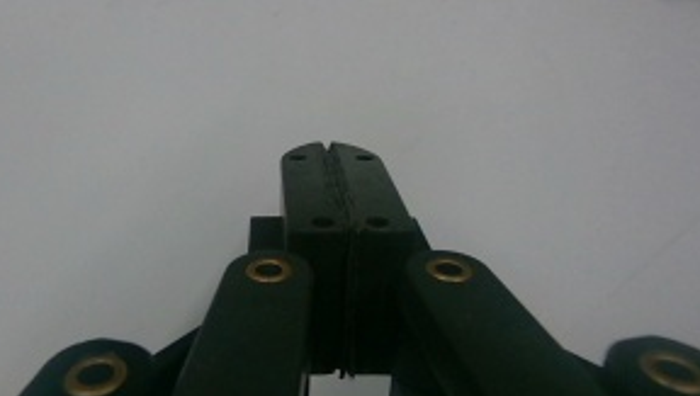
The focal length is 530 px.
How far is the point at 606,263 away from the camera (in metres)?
0.142

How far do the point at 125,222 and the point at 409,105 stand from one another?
0.302 feet

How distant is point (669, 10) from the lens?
0.649 ft

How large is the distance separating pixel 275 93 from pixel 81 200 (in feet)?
0.222

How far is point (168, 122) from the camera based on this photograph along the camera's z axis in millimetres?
160

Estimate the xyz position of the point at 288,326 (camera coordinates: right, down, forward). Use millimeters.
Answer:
(-7, 15, 61)

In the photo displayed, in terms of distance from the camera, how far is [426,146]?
6.30 inches

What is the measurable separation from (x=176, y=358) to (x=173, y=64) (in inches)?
5.23

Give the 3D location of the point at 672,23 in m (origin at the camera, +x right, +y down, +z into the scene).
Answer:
(0.109, -0.060, 0.195)

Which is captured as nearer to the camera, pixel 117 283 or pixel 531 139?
pixel 117 283

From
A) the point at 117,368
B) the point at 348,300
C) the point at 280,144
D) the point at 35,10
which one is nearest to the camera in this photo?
the point at 117,368

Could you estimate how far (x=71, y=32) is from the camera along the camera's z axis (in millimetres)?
180

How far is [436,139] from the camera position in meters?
0.162

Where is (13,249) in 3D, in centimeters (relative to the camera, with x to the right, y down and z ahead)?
(-9.1, 1.4, 13.2)

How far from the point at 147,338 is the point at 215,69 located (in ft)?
0.304

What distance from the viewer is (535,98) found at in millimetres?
173

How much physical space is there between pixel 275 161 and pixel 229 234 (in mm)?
27

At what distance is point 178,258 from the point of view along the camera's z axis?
13.5cm

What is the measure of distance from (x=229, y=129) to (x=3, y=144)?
2.75 inches

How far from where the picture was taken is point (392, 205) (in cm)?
8.6

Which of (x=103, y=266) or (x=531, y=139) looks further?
(x=531, y=139)

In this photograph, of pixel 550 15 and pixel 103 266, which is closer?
pixel 103 266

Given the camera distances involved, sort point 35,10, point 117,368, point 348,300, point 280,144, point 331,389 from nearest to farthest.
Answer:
point 117,368 < point 348,300 < point 331,389 < point 280,144 < point 35,10
